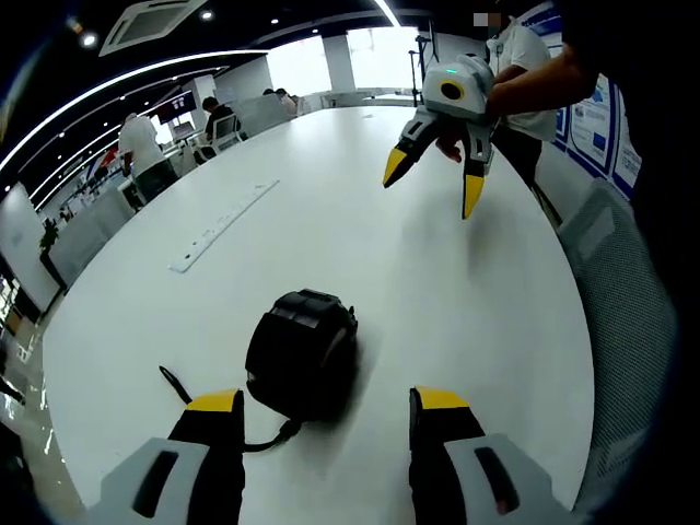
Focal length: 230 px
[request] I need to know: is point [369, 303] nearer the camera than point [178, 255] is? Reply YES or NO.
[reply] YES
[request] How much distance lies between point [178, 255] and point [318, 231], point to point?
[reply] 0.263 metres
[request] How much distance separates the camera from point [537, 280]?
[reply] 0.213 metres
[request] Find the difference in distance from the camera, point [167, 146] versus point [217, 247].
[reply] 2.830 metres
